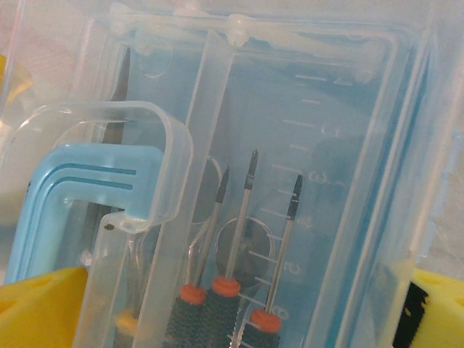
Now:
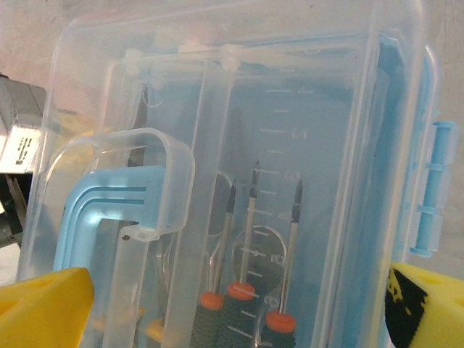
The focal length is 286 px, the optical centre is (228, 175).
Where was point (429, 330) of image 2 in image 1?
on the gripper
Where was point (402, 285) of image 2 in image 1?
on the gripper
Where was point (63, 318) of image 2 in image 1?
on the gripper
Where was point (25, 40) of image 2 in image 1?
out of view
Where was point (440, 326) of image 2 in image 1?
on the gripper
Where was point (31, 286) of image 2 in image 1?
on the gripper
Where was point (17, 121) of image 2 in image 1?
out of view
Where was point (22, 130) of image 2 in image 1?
out of view
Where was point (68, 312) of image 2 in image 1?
on the gripper
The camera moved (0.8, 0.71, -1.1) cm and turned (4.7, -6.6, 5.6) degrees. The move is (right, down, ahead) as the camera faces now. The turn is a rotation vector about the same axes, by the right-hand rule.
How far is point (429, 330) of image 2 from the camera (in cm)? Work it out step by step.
Same point in image 1: it moves with the camera, so can't triangulate
Depth: about 7.0 cm
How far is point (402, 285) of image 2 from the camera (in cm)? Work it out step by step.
Same point in image 1: it moves with the camera, so can't triangulate
Depth: about 7.9 cm
